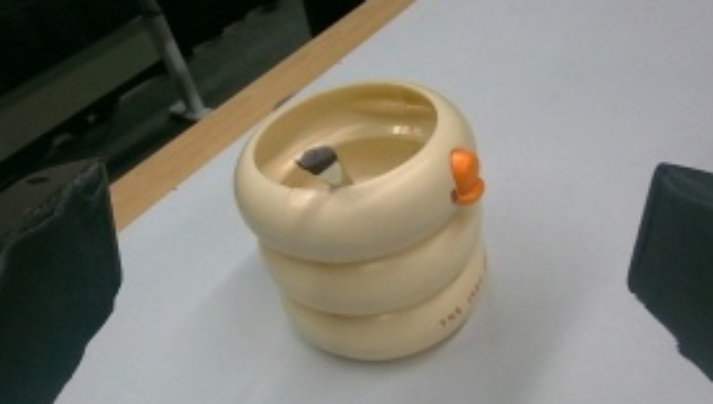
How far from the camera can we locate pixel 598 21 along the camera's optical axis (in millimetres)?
471

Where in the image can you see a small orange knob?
(464,173)

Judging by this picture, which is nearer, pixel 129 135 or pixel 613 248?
pixel 613 248

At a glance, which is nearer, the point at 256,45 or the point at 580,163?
the point at 580,163

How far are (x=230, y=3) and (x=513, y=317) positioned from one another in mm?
2498

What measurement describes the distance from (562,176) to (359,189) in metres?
0.179

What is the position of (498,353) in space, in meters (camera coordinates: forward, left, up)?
(0.252, -0.063, -0.068)

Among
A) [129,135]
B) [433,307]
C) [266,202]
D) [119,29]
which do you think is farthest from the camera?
[129,135]

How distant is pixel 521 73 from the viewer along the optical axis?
435mm

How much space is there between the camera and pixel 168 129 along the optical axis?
1935mm

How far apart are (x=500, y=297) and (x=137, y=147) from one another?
1823 mm

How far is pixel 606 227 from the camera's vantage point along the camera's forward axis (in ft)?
0.973

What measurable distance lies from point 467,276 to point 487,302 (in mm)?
34

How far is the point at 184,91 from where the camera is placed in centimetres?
186.8

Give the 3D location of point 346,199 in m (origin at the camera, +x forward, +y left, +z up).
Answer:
(0.202, 0.004, 0.001)

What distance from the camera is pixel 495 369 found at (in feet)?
0.806

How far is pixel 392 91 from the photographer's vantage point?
0.259 metres

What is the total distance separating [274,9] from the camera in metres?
2.698
